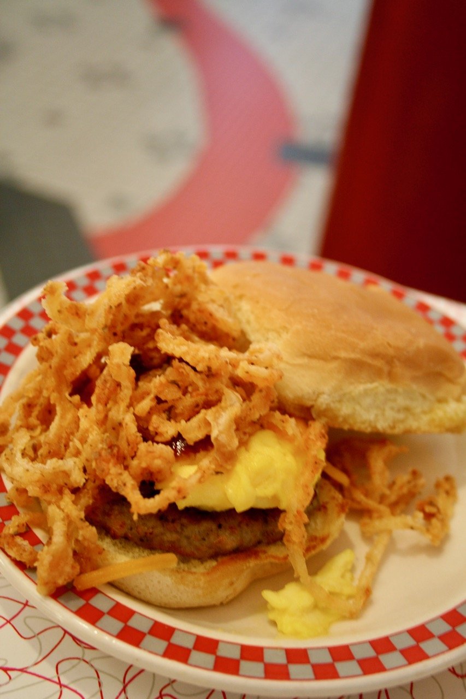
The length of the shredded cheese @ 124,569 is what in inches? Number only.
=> 1.5
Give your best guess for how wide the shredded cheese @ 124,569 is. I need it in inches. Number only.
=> 0.2
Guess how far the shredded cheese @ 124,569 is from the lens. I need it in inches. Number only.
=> 14.2
